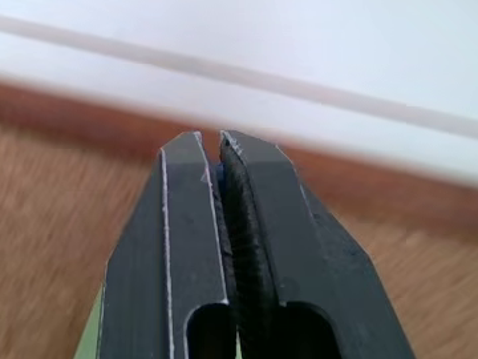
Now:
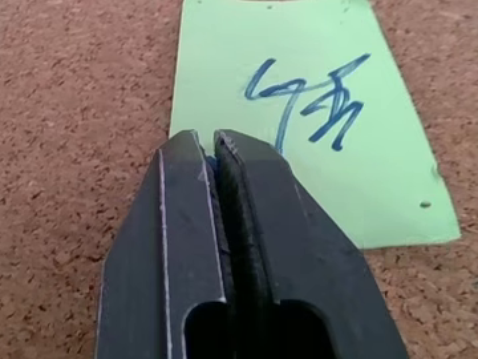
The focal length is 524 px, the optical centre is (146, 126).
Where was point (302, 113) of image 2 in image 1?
out of view
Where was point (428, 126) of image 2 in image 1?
out of view
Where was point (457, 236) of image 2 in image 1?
out of view
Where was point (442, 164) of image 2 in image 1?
out of view
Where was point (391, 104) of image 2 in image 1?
out of view
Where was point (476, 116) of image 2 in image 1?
out of view
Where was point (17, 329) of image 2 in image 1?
out of view
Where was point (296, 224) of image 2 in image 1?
on the gripper
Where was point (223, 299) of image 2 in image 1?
on the gripper
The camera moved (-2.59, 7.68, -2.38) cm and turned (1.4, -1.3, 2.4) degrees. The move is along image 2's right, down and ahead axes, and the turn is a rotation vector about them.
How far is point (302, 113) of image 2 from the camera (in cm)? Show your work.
Match in image 1: out of view, so can't triangulate
Depth by eye: about 12.1 cm
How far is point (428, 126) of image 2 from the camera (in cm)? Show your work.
Match in image 1: out of view, so can't triangulate
Depth by eye: about 11.5 cm
